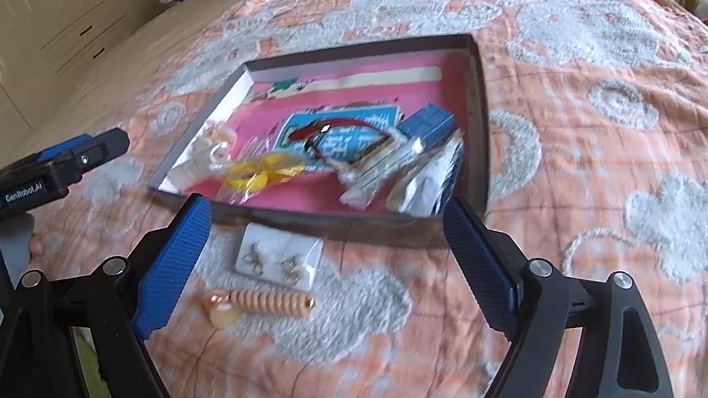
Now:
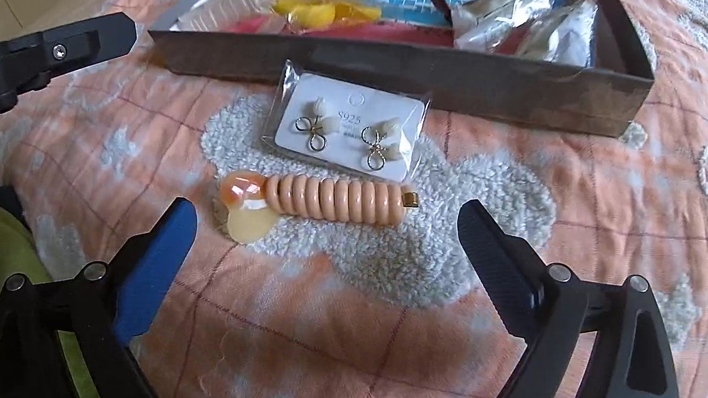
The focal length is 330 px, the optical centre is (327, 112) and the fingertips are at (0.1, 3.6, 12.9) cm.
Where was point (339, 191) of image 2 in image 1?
[269, 299]
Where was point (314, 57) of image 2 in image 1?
[254, 214]
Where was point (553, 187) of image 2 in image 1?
[413, 290]
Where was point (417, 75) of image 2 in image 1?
[314, 225]
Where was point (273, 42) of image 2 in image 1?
[227, 206]
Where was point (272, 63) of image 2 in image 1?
[230, 215]
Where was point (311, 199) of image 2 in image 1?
[254, 304]
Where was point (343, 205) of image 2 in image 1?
[273, 306]
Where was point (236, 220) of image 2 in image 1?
[216, 315]
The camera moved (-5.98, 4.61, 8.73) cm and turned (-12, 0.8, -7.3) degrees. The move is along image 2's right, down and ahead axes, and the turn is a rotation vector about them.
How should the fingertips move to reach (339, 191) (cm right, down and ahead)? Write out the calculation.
In image 1: (269, 299)
Lens distortion: too large to triangulate
Depth by eye ≈ 13.1 cm
Right of the camera = (x − centre x) × depth ÷ focal length = (339 − 327) × 13.1 ÷ 330 = 0.5 cm
Down from the camera = (y − centre y) × depth ÷ focal length = (191 − 112) × 13.1 ÷ 330 = 3.1 cm
Offset = (right, down, depth) − fingertips = (0.5, 3.1, 13.1) − (0.1, 3.6, 12.9) = (0.4, -0.5, 0.2) cm
Would the fingertips close on that exact spot? yes
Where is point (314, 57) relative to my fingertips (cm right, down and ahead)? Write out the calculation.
In image 1: (254, 214)
Lens distortion: too large to triangulate
Depth by eye ≈ 15.9 cm
Right of the camera = (x − centre x) × depth ÷ focal length = (314 − 327) × 15.9 ÷ 330 = -0.6 cm
Down from the camera = (y − centre y) × depth ÷ focal length = (57 − 112) × 15.9 ÷ 330 = -2.6 cm
Offset = (right, down, depth) − fingertips = (-0.6, -2.6, 15.9) − (0.1, 3.6, 12.9) = (-0.7, -6.2, 3.0) cm
Would the fingertips close on that exact spot? no
